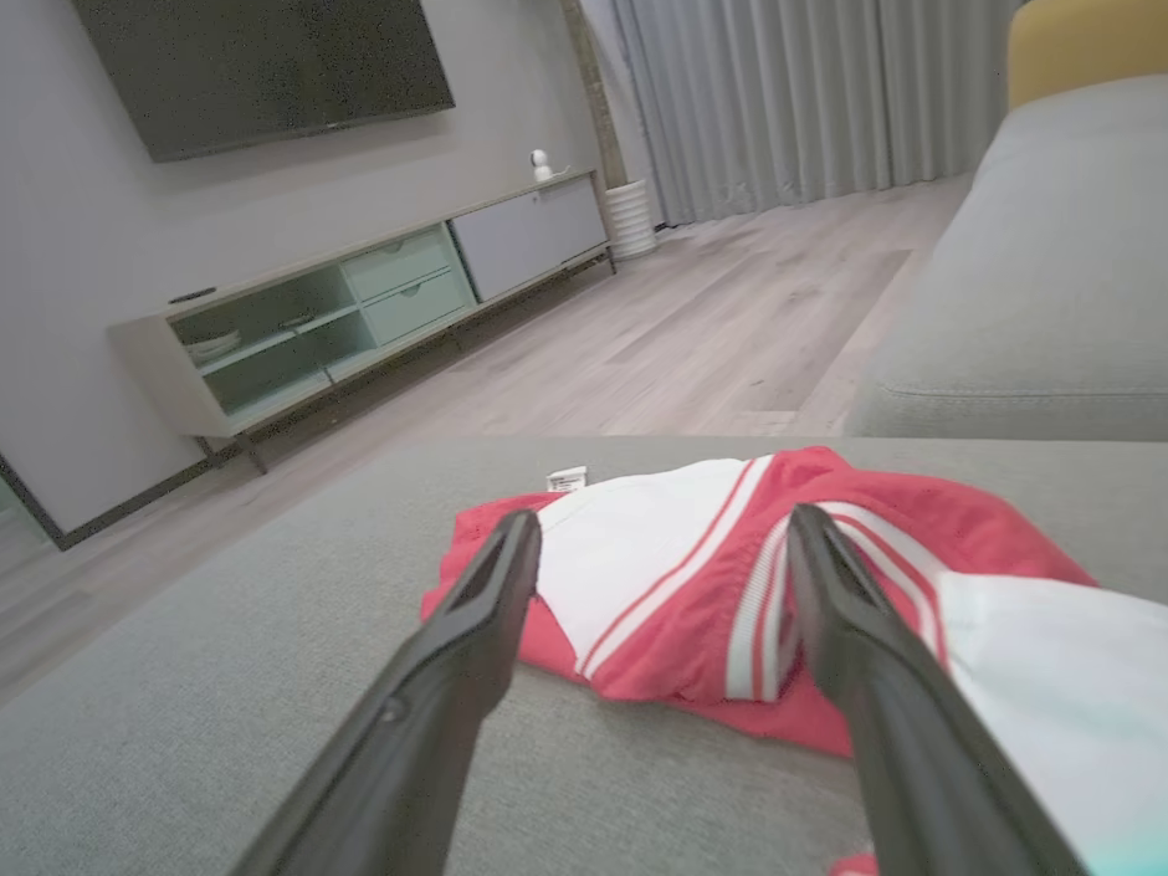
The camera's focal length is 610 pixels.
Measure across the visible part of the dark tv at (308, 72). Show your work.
Real size ~ 117.9 cm
Opposite edges: (106, 72), (444, 72)
Size in the image = 444 - 106 = 338 px
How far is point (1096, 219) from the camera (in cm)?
64.6
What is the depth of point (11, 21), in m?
1.460
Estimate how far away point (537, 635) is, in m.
0.262
